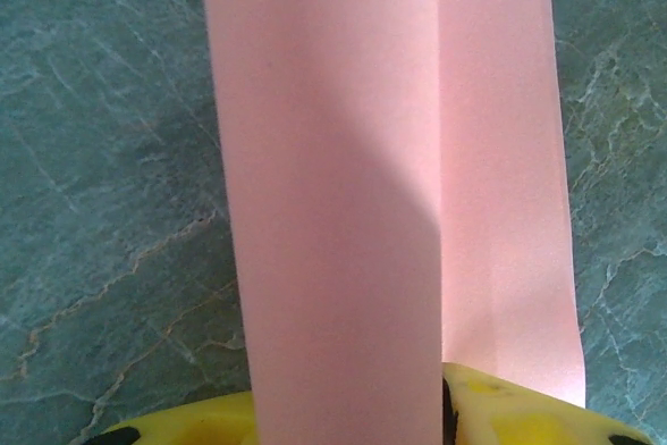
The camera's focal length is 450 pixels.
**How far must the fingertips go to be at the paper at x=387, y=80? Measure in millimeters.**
It measures 69 mm.

